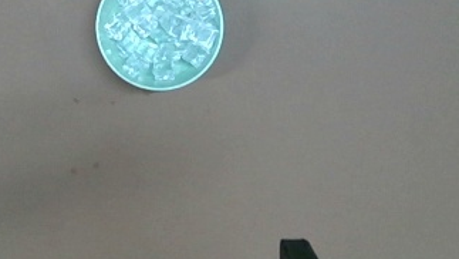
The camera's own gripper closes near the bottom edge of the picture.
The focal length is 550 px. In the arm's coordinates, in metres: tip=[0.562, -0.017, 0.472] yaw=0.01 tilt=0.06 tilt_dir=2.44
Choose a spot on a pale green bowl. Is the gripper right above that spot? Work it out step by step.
Pale green bowl: pixel (185, 73)
Going straight down, the gripper lands at: (159, 75)
Error right in the image ≈ 0.027 m
Error up in the image ≈ 0.002 m
Image right, in the arm's axes = (cos(yaw), sin(yaw)) = (cos(0.01), sin(0.01)) = (1.000, 0.010)
Image up, in the arm's axes = (-sin(yaw), cos(yaw)) = (-0.010, 1.000)
Move = error right × image right + error up × image up = 0.027 × (1.000, 0.010) + 0.002 × (-0.010, 1.000) = (0.027, 0.002) m
New position = tip + move = (0.562, -0.017) + (0.027, 0.002) = (0.589, -0.015) m
Distance to move = √(0.027² + 0.002²) = 0.027 m
Lined up (within 0.02 m)? 0.027 ≥ 0.02, so no
